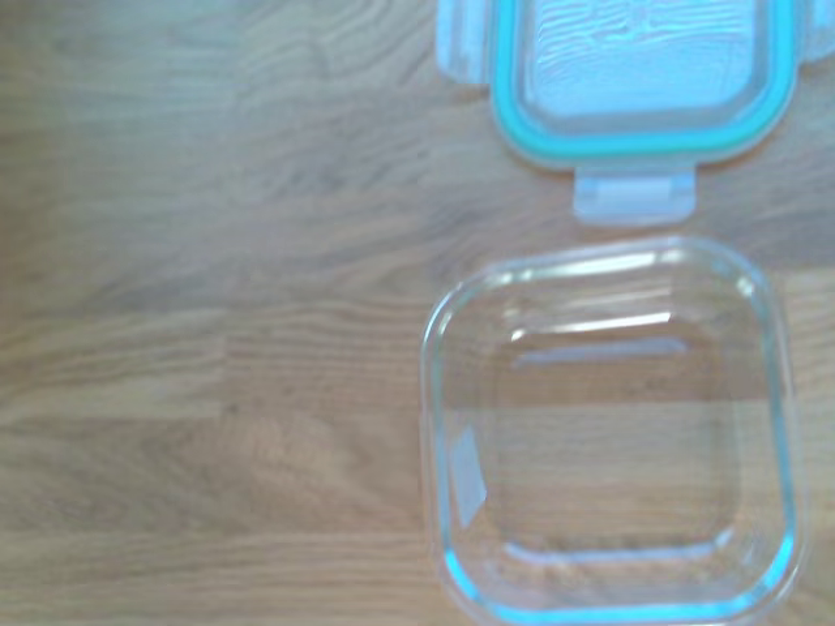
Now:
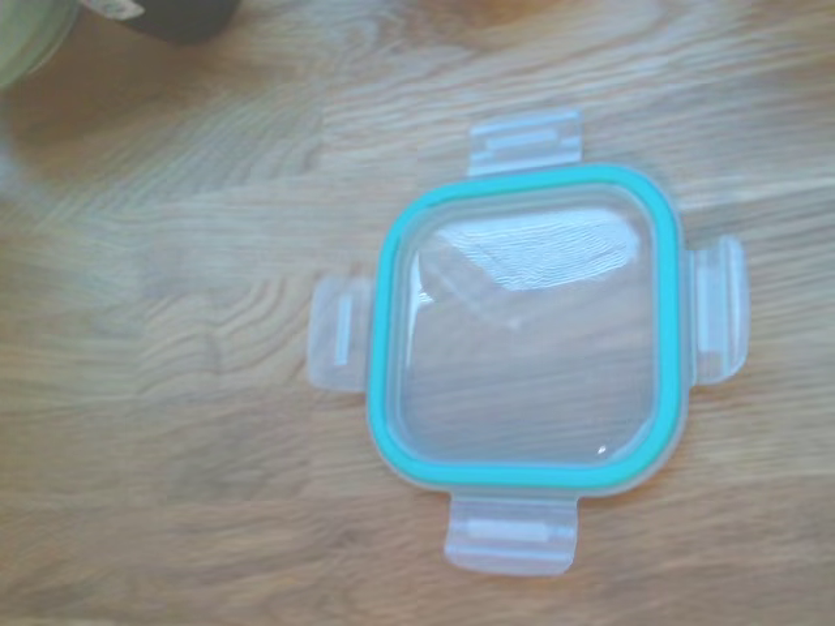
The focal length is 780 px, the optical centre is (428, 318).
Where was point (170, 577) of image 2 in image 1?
[287, 262]
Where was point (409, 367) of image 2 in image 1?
[526, 65]
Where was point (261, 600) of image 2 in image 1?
[385, 274]
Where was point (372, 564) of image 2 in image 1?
[495, 235]
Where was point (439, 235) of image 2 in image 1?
out of view
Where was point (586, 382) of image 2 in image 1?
[700, 70]
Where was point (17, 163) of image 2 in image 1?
out of view
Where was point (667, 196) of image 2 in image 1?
out of view
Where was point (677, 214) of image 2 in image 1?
out of view
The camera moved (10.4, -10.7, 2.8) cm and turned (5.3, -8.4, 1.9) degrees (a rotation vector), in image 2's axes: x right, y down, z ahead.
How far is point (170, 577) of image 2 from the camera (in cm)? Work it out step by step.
Match in image 1: (287, 262)
Lens distortion: small
With the camera's turn undone = (287, 262) rotated by (-5.3, 8.4, -1.9) degrees = (403, 337)
Disparity in y = 337 - 577 = -240 px
Pixels from centre = 337 - 318 = 19 px
Depth = (focal length · move down - pixels from centre · move ahead) / disparity = (780 · (-10.7) - 19 · 2.8) / (-240) = (-8346 - 53.2) / (-240) = -8399.2 / (-240) = 35.0 cm
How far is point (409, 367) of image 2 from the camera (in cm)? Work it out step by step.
Match in image 1: (526, 65)
Lens distortion: small
With the camera's turn undone = (526, 65) rotated by (-5.3, 8.4, -1.9) degrees = (634, 132)
Disparity in y = 132 - 367 = -235 px
Pixels from centre = 132 - 318 = -186 px
Depth = (focal length · move down - pixels from centre · move ahead) / disparity = (780 · (-10.7) - (-186) · 2.8) / (-235) = (-8346 - (-520.8)) / (-235) = -7825.2 / (-235) = 33.3 cm
